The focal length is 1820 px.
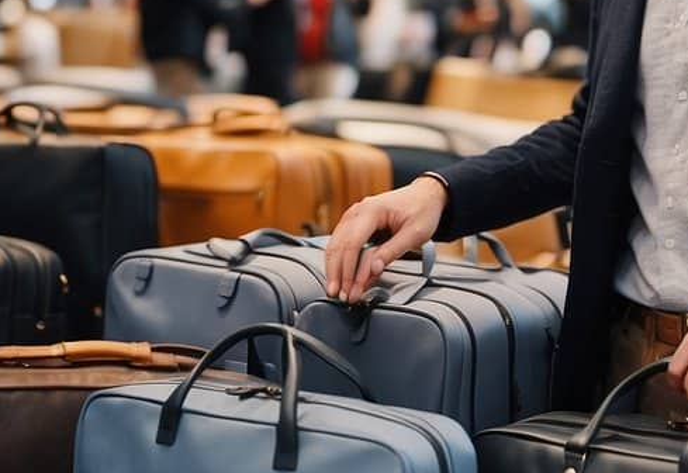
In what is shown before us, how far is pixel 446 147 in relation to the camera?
531 centimetres

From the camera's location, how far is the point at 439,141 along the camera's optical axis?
544 cm

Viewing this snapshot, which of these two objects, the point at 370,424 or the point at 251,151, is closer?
the point at 370,424

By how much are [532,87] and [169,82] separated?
1823mm

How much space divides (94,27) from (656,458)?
1486cm

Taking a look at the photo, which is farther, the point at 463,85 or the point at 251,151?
the point at 463,85

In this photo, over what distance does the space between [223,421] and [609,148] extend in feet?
2.18

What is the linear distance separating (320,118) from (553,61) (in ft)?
12.0

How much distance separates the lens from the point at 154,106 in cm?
687

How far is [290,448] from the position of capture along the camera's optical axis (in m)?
2.45

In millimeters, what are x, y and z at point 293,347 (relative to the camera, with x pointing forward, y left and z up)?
(2534, 69, -152)

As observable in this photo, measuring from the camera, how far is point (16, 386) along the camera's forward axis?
2880 mm

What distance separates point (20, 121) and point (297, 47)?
4.69 meters

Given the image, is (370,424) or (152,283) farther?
(152,283)

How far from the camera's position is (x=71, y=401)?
9.44 ft

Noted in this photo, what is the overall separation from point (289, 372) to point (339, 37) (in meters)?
8.71

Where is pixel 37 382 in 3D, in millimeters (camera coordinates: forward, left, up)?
(2888, 472, -224)

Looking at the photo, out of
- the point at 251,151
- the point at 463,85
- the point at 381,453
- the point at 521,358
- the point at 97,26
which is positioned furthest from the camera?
the point at 97,26

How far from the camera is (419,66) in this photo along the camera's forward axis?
8942 millimetres

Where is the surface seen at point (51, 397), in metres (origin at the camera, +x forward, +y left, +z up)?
(2.87, 0.45, -0.25)

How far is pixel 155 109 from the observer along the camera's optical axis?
626 cm

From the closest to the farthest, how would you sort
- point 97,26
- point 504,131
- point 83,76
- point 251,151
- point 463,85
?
point 251,151 < point 504,131 < point 463,85 < point 83,76 < point 97,26

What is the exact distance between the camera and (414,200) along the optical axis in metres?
2.69
